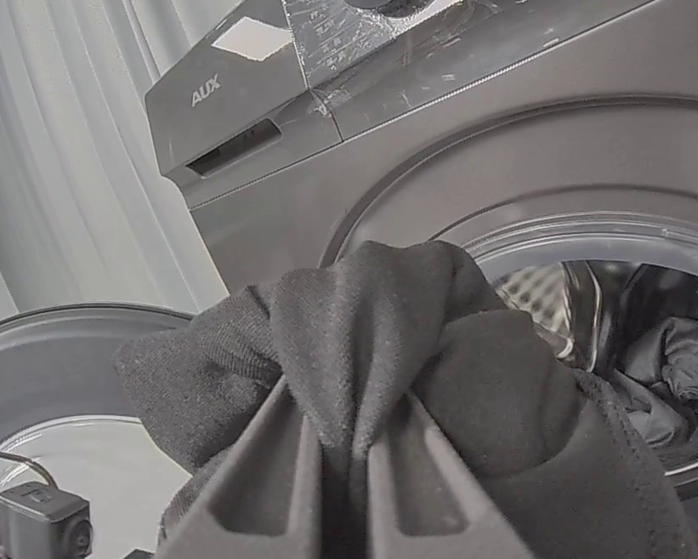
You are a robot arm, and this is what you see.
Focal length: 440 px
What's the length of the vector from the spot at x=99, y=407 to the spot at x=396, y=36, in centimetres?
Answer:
34.5 centimetres
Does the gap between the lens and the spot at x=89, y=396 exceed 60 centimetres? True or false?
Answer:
false
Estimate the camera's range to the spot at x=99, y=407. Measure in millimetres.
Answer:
331 millimetres
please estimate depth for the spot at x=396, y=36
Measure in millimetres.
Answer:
207 millimetres
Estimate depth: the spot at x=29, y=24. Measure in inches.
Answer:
55.2 inches
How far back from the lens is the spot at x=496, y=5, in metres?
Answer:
0.177 metres
